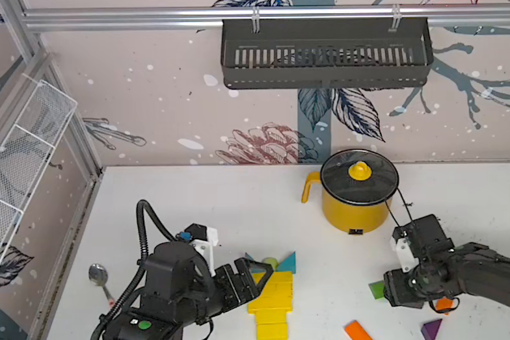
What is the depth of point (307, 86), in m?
1.10
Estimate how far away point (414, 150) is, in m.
1.25
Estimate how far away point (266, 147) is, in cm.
123.3
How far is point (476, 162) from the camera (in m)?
1.27
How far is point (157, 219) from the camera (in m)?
0.72
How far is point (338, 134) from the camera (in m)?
1.21
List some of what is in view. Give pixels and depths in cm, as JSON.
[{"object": "leftmost yellow block", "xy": [266, 333], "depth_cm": 93.6}, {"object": "black wire shelf basket", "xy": [293, 62], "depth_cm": 106.9}]
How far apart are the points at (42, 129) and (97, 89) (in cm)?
15.1
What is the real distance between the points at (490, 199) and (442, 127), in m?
0.22
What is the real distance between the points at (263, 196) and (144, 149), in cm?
35.6
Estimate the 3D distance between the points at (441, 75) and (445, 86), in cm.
2.9
